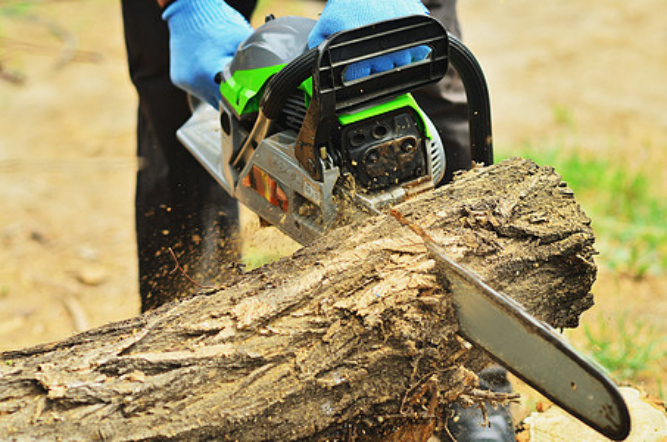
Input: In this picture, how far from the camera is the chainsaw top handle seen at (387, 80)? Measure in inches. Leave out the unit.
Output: 46.3
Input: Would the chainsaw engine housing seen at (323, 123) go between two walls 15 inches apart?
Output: Yes
